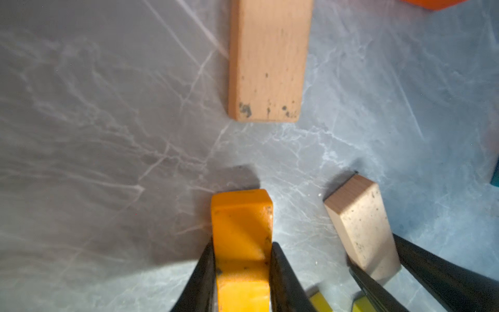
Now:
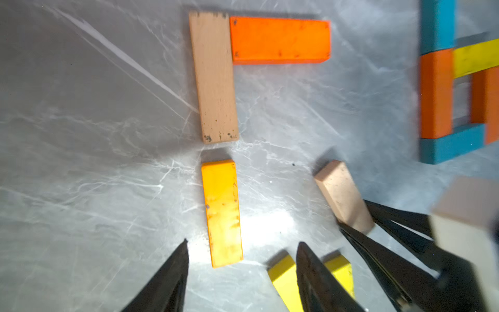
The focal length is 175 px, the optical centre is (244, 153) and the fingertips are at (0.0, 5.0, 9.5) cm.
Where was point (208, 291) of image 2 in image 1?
out of view
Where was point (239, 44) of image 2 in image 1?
out of view
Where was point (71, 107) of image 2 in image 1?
out of view
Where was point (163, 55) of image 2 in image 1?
out of view
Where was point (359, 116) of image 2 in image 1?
[453, 111]
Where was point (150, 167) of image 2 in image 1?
[121, 151]
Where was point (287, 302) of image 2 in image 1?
out of view
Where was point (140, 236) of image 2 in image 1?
[95, 270]
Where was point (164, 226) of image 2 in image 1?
[142, 256]
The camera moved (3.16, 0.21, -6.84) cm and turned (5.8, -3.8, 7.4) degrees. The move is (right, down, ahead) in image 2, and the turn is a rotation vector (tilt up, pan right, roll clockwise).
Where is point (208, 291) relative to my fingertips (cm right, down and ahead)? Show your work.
Same point in image 1: out of view, so can't triangulate
Depth by eye ~ 17.1 cm
Right of the camera ~ -3.4 cm
Down from the camera ~ 12.7 cm
From the fingertips = (right, down, depth) - fingertips = (-3.4, 12.7, 17.1) - (0.0, 5.0, 9.5) = (-3.4, 7.7, 7.6) cm
Between the fingers? no
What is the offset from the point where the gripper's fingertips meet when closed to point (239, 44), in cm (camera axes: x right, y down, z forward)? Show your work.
Same point in image 1: out of view, so can't triangulate
Depth by eye ~ 13.4 cm
Right of the camera ~ -0.3 cm
Down from the camera ~ -7.8 cm
From the fingertips = (right, down, depth) - fingertips = (-0.3, -7.8, 13.4) - (0.0, 5.0, 9.5) = (-0.3, -12.8, 3.9) cm
Between the fingers? no
